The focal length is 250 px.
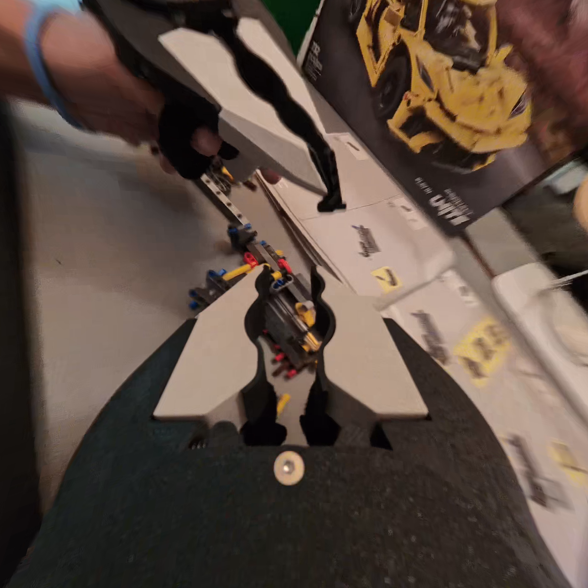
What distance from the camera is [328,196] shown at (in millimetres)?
140

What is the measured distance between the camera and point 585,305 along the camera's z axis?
5.386 feet

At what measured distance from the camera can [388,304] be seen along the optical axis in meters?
0.262

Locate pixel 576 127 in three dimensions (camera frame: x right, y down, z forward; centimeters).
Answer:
(28.4, -16.6, 25.4)

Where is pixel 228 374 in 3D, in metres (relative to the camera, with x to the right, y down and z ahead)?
(-0.019, 0.023, 0.073)

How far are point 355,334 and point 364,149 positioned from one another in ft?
1.263

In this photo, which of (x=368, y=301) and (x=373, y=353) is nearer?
(x=373, y=353)

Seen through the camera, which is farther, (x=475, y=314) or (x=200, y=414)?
(x=475, y=314)

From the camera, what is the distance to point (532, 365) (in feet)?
1.006

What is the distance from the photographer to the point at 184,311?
198 mm

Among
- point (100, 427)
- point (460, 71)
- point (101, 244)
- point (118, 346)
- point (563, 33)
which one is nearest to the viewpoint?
point (100, 427)

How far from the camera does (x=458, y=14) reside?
278mm

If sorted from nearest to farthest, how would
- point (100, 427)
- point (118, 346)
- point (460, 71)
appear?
point (100, 427), point (118, 346), point (460, 71)

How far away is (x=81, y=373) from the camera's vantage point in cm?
16.0

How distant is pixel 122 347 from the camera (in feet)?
0.569

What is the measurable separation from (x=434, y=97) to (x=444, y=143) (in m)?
0.055

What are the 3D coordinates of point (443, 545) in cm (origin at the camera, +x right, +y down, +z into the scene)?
(2.4, 4.0, 4.0)

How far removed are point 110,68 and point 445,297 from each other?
0.355m

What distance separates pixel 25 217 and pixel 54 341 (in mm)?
101

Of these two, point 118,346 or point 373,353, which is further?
point 118,346

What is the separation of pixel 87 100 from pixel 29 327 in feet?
0.484

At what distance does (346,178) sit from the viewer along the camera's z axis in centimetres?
34.2

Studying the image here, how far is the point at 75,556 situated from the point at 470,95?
44.9 centimetres
